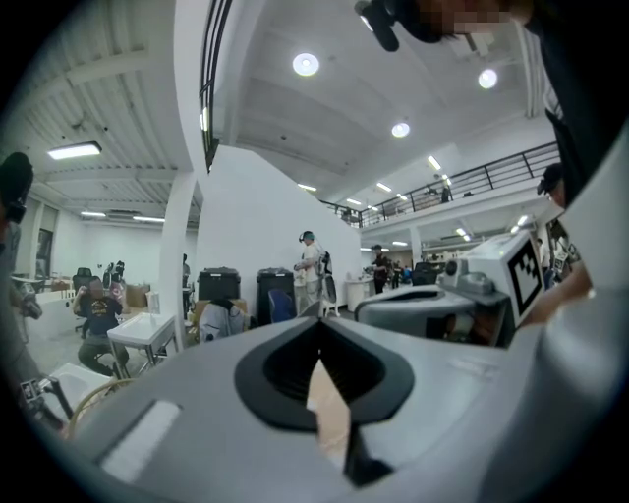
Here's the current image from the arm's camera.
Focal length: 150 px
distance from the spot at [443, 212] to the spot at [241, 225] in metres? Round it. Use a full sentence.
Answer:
The spot at [443, 212] and the spot at [241, 225] sit about 5.6 m from each other.
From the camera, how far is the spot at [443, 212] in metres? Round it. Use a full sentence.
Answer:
The depth of the spot at [443, 212] is 3.7 m.
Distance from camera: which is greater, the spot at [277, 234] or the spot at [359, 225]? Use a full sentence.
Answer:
Comparing the spot at [359, 225] and the spot at [277, 234], the more distant object is the spot at [359, 225].
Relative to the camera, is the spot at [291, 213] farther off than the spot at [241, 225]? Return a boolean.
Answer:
True
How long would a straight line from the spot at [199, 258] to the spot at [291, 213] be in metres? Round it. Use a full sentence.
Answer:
The segment joining the spot at [199, 258] and the spot at [291, 213] has a length of 2.1 m.
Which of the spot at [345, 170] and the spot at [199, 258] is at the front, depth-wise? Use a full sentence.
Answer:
Of the spot at [345, 170] and the spot at [199, 258], the shallower in depth is the spot at [199, 258].
